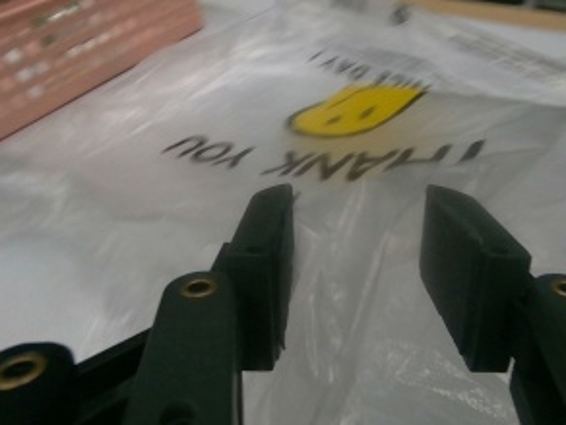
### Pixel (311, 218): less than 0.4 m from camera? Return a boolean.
True

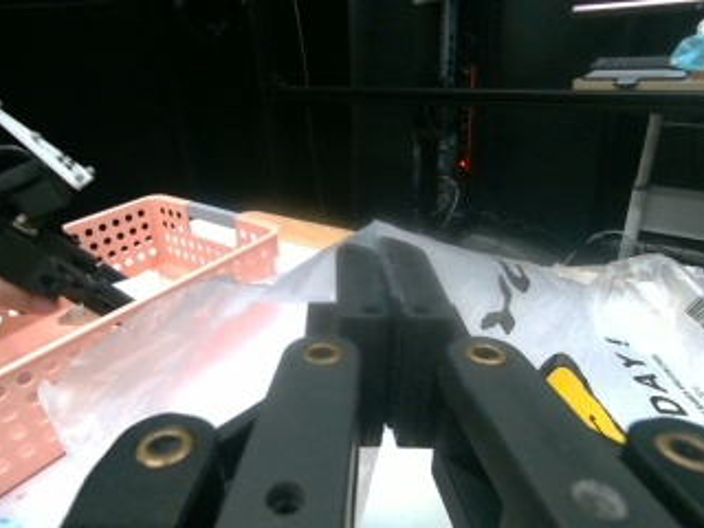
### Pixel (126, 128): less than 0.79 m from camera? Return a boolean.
False

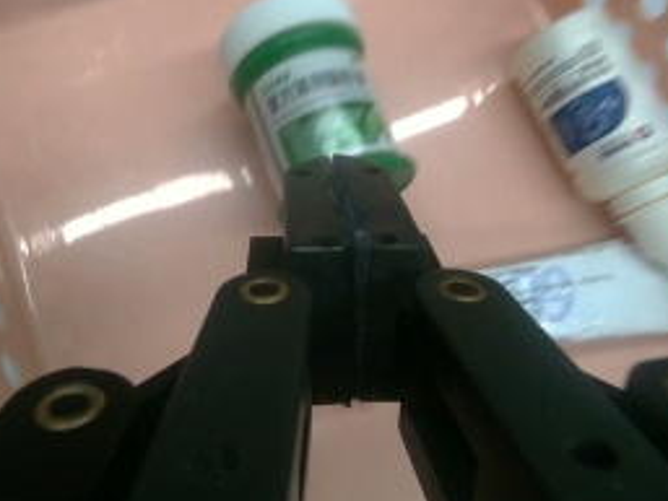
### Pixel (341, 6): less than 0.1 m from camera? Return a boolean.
False

